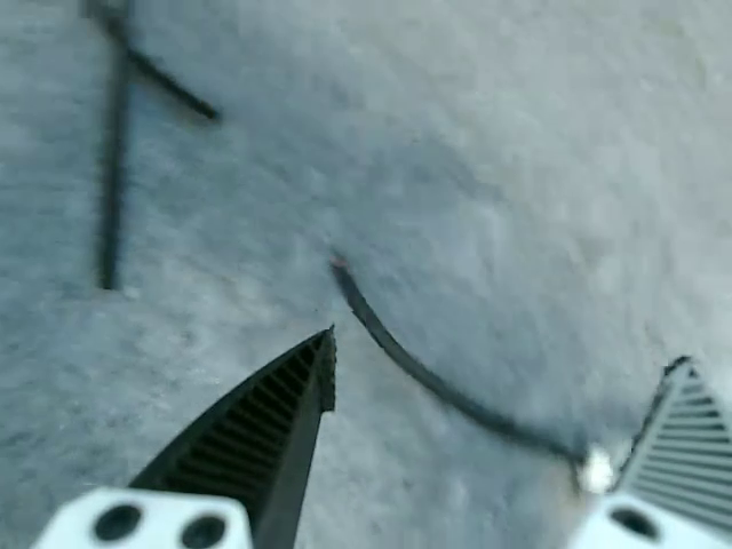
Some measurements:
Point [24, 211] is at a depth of 7.8 inches.
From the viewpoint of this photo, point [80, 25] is 8.7 inches away.
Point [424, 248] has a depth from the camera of 7.8 inches.
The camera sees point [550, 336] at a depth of 7.5 inches.
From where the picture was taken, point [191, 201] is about 8.0 inches away.
